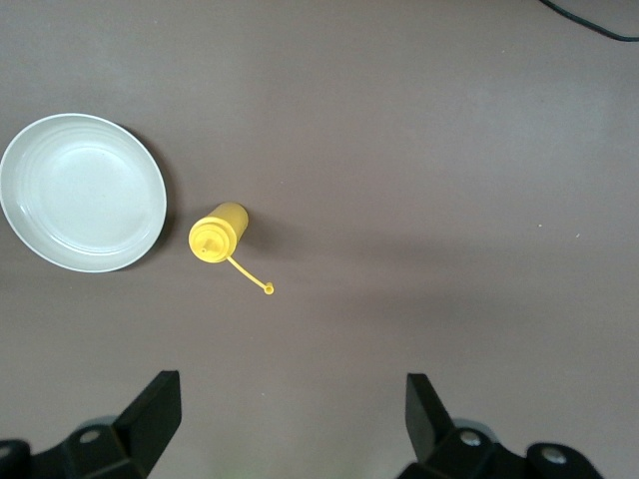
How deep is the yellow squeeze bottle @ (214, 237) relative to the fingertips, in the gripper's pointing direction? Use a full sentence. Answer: The gripper's remaining advance to be level with the yellow squeeze bottle @ (214, 237) is 220 mm.
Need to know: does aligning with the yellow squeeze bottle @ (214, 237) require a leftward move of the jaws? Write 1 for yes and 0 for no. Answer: 1
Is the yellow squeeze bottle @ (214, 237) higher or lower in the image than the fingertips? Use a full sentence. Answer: In the image, the yellow squeeze bottle @ (214, 237) appears higher than the fingertips.
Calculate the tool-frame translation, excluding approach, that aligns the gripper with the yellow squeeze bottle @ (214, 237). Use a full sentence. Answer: To line the gripper up with the yellow squeeze bottle @ (214, 237) in its own frame, it should move 92 mm to the left and 39 mm up.
